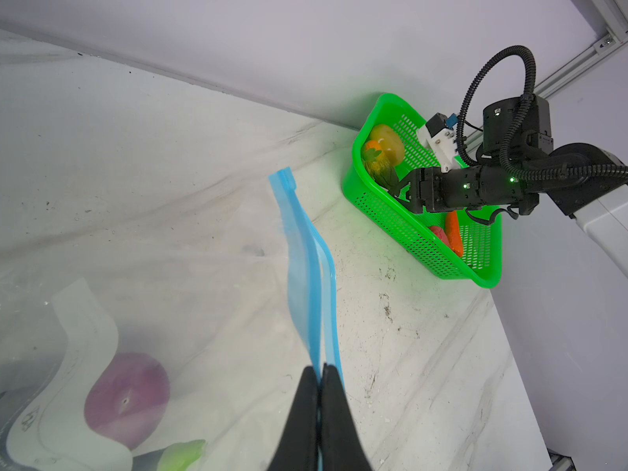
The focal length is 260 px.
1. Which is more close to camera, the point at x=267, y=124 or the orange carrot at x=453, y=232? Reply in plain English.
The point at x=267, y=124 sits closer.
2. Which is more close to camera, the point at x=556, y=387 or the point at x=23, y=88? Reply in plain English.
The point at x=23, y=88 sits closer.
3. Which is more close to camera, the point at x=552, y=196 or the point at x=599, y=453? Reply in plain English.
The point at x=552, y=196 sits closer.
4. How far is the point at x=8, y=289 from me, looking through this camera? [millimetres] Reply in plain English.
Its depth is about 263 mm.
